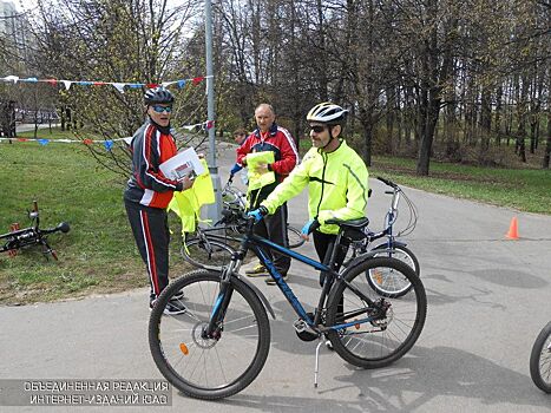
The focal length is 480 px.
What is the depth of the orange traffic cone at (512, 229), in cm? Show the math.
Edge pixels: (513, 217), (513, 239)
Real size: about 36.6 cm
Apparent size = 239 - 217 = 22 px
Distance from the camera = focal length * real size / apparent size = 480 * 36.6 / 22 = 798.5 cm
